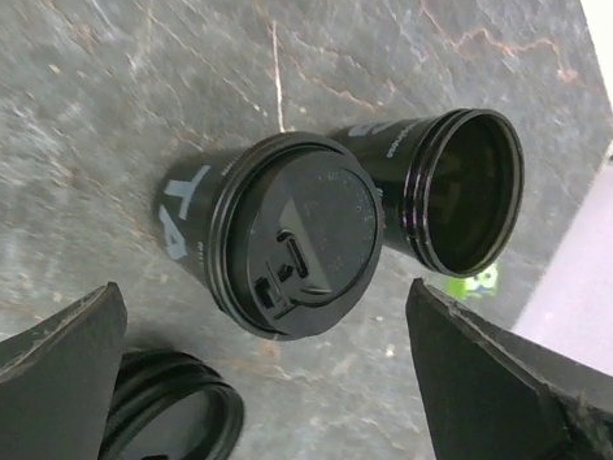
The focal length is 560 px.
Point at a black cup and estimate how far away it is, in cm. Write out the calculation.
Position in the image: (268, 211)
Edges: (251, 147), (301, 337)
Span in pixels = √((301 − 251)² + (337 − 147)²) = 196 px
Actual span ≈ 8.1 cm
Depth = focal length × actual span ÷ span in pixels = 560 × 8.1 ÷ 196 = 23.1 cm
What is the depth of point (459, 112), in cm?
28.2
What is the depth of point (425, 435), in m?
0.500
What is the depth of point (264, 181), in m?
0.219
